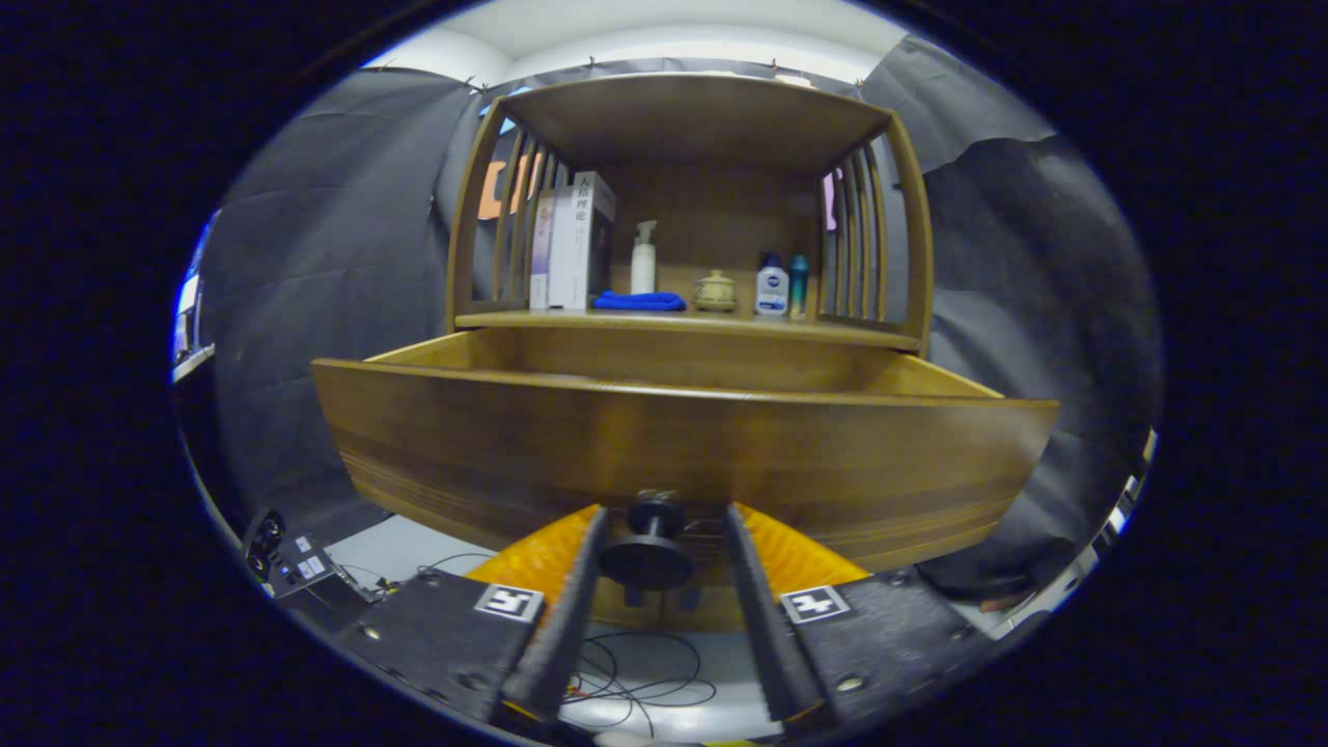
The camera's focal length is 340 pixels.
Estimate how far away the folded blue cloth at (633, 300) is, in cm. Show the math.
Real size ≈ 14.6 cm
Edges: (593, 300), (685, 302)
Apparent size = √((685 − 593)² + (302 − 300)²) = 92 px
Depth = focal length × real size / apparent size = 340 × 14.6 / 92 = 54.0 cm
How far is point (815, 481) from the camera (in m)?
0.14
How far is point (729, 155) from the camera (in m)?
0.51
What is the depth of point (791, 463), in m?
0.14
